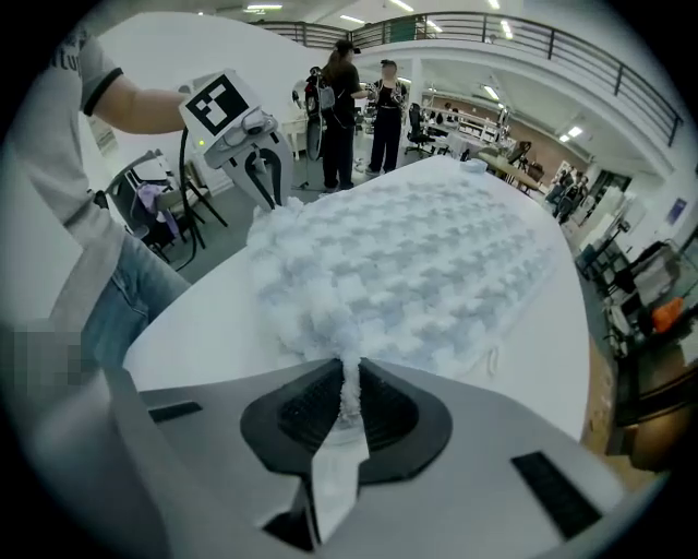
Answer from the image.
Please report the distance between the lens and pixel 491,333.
Approximately 14.7 cm.
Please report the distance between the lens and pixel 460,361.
Approximately 13.2 cm.
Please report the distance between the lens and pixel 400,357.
Approximately 13.7 cm.
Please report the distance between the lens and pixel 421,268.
Approximately 19.6 cm.
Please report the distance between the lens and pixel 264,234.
Approximately 19.8 cm.
